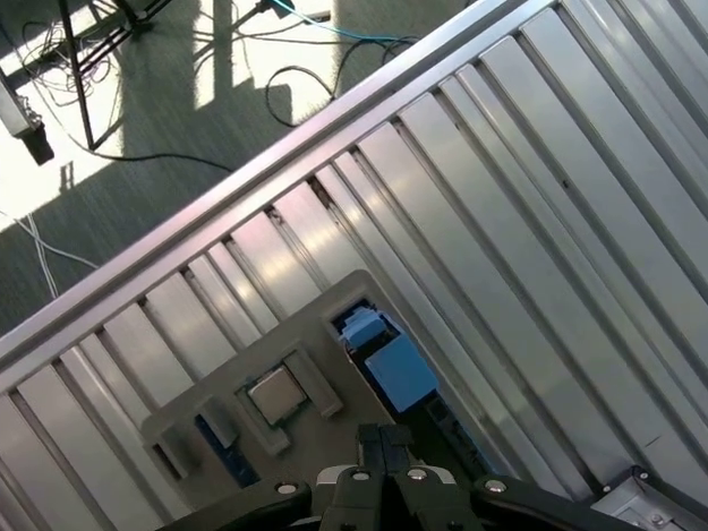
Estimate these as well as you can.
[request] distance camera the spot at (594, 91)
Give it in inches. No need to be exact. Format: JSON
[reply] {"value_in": 14}
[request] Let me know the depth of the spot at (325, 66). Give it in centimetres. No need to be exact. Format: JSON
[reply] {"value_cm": 121}
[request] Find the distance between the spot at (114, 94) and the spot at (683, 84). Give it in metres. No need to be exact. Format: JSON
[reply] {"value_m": 1.27}
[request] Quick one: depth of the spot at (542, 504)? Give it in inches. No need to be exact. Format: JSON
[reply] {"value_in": 4}
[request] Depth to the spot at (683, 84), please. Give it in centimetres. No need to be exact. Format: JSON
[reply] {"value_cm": 36}
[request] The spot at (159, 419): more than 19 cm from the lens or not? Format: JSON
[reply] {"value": true}
